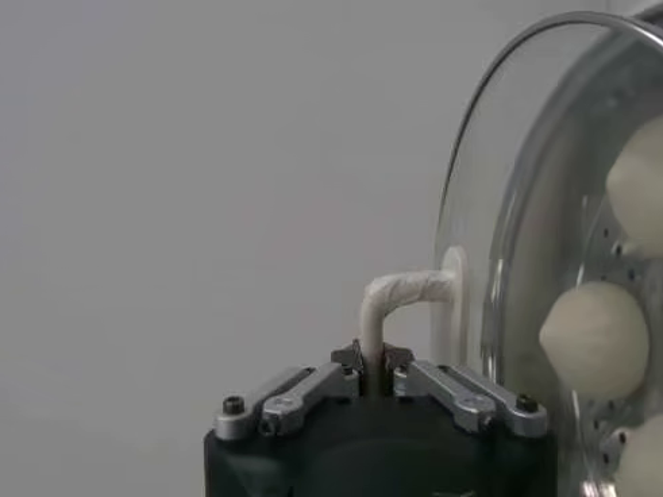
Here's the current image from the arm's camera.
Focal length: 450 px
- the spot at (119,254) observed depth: 0.543 metres
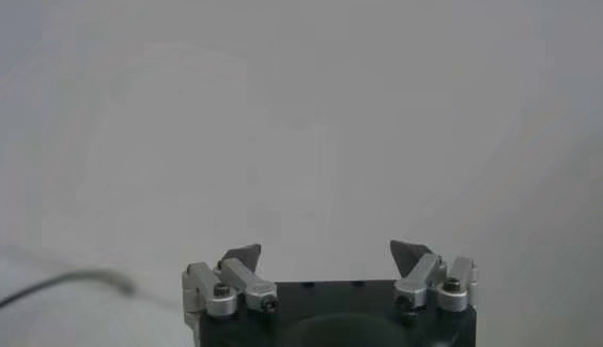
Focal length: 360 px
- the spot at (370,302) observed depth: 0.142 metres
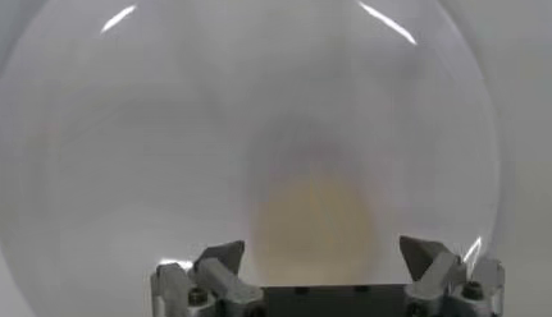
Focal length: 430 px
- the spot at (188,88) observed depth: 0.285 metres
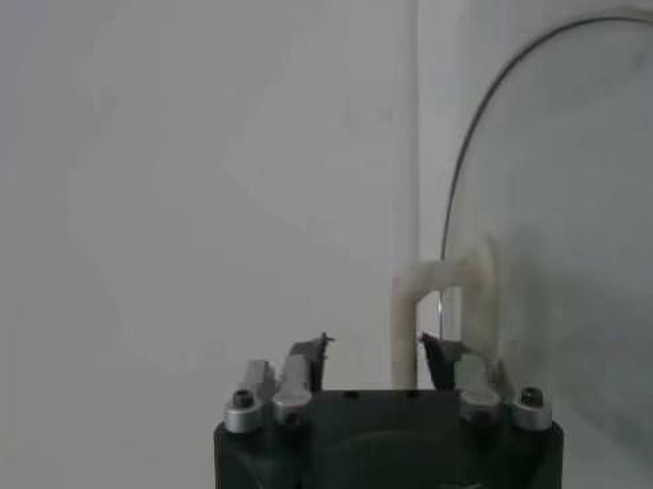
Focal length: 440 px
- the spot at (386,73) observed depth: 0.424 metres
